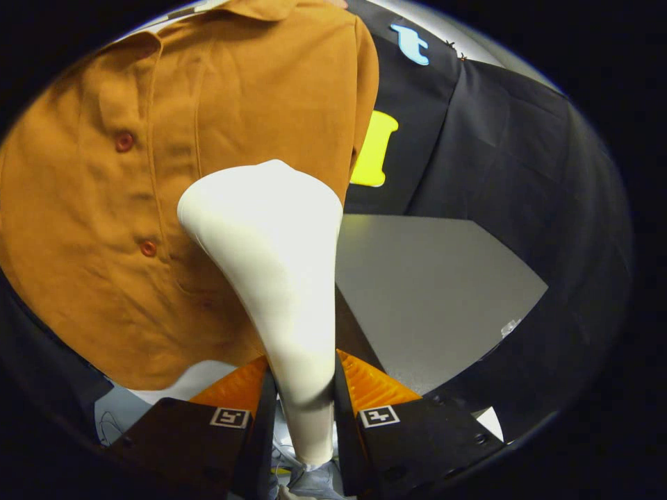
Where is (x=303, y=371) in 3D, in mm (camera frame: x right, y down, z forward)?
(-13, 71, 99)

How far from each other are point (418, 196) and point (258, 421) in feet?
3.549

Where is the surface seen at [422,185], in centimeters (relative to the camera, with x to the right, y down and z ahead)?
(41.2, -34.0, 95.2)

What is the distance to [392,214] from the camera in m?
0.969

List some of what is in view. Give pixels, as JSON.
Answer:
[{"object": "white garment steamer", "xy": [273, 264]}, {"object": "grey table", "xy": [433, 292]}, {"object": "hanging orange shirt", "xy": [134, 208]}]

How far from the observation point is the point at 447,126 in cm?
77.2

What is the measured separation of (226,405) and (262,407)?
0.052 feet

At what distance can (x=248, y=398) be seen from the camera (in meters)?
0.076

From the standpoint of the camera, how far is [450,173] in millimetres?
883

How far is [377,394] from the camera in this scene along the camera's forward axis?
0.084 m

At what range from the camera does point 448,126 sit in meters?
0.768

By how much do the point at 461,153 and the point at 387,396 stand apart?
42.79 inches

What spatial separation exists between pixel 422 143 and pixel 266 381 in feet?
3.241

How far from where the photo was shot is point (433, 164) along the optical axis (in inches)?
34.72

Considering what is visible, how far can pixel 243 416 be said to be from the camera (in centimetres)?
5.8

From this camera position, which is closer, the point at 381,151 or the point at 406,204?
the point at 381,151

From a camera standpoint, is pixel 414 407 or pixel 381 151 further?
pixel 381 151

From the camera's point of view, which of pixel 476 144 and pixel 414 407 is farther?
pixel 476 144
